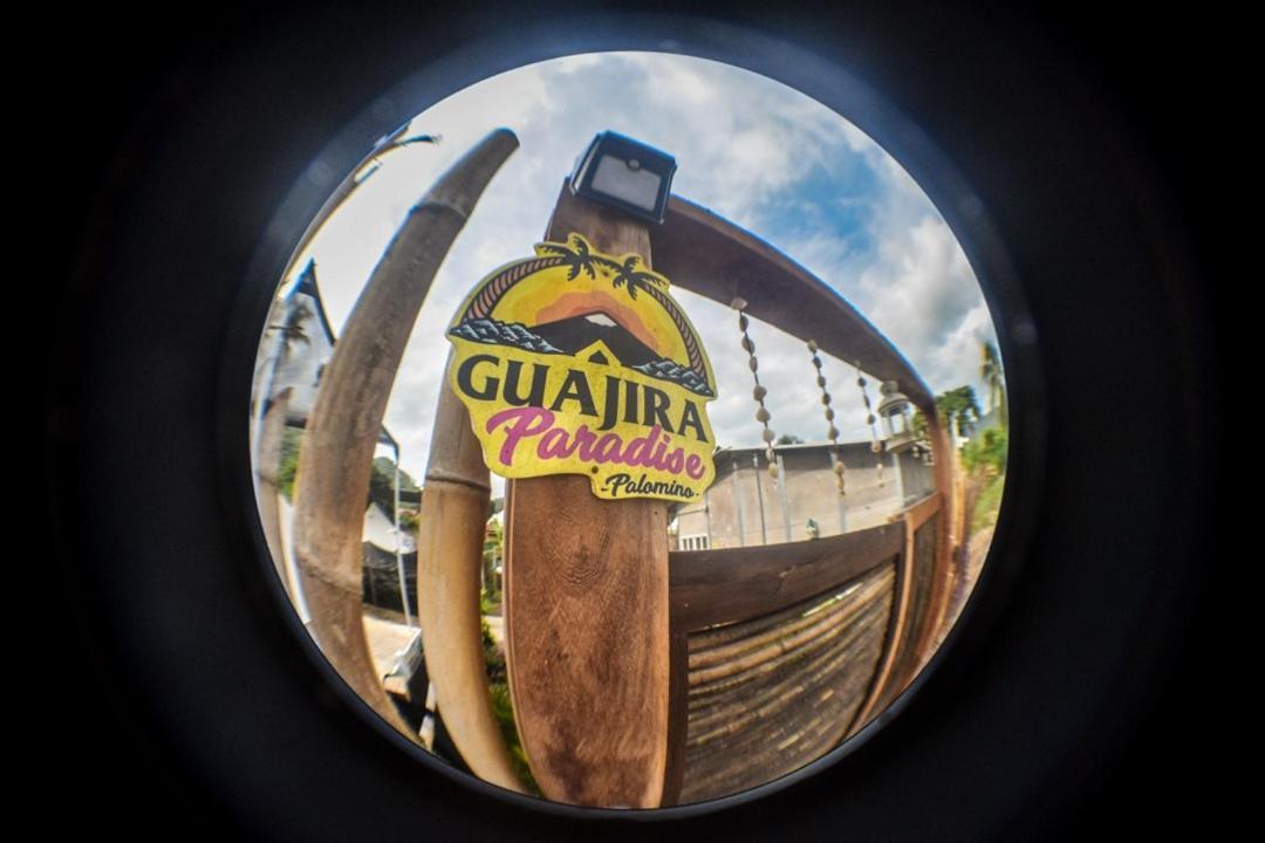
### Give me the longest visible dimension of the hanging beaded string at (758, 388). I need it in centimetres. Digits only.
45.0

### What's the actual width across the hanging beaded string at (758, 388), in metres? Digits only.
0.028

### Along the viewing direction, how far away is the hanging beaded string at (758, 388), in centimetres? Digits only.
149.7

